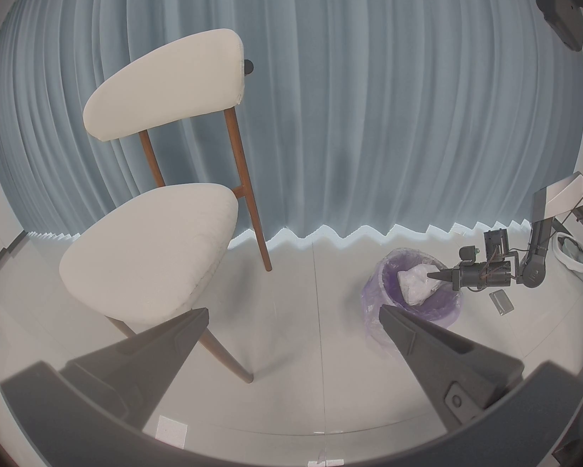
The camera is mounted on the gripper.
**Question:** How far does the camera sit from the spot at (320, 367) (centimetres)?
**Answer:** 48.1 centimetres.

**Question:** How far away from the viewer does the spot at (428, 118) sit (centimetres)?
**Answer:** 55.2 centimetres.

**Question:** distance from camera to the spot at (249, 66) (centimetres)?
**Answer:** 25.5 centimetres.

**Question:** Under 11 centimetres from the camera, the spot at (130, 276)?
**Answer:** No.

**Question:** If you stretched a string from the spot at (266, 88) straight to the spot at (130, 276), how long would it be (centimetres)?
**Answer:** 65.4 centimetres.

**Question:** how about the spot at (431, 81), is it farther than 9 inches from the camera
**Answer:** Yes.

